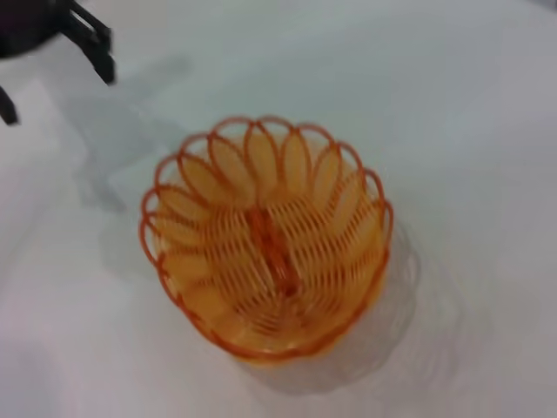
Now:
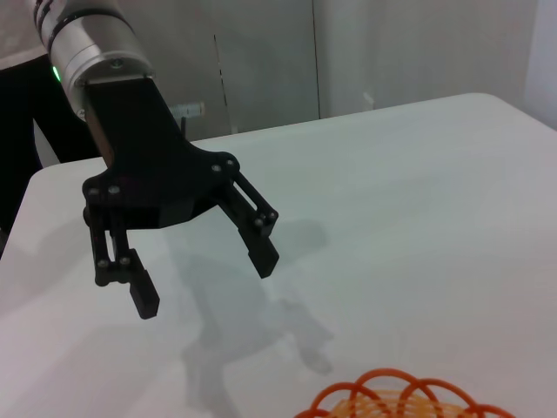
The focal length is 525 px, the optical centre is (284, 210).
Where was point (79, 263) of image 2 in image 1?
out of view
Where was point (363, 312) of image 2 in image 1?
[227, 106]
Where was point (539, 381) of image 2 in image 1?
[358, 119]
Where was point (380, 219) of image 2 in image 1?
[237, 35]
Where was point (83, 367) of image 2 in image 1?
[3, 194]
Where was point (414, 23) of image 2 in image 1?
out of view
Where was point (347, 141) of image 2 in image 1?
out of view
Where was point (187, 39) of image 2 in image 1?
out of view
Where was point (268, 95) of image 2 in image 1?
out of view
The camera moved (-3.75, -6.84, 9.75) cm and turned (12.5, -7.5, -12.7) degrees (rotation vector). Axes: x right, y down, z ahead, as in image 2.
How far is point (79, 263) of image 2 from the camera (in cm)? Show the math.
Same point in image 1: out of view, so can't triangulate
Depth: about 47.4 cm
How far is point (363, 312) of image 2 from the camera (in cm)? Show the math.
Same point in image 1: (227, 106)
Lens distortion: small
With the camera's turn undone = (227, 106) rotated by (-12.5, 7.5, 12.7) degrees = (307, 219)
Shift in y = 219 - 312 = -93 px
Pixels from centre = 219 - 210 = 9 px
Depth = (focal length * move down - pixels from centre * move ahead) / shift = (525 * (-6.84) - 9 * 9.75) / (-93) = (-3591 - 87.75) / (-93) = -3678.75 / (-93) = 39.6 cm
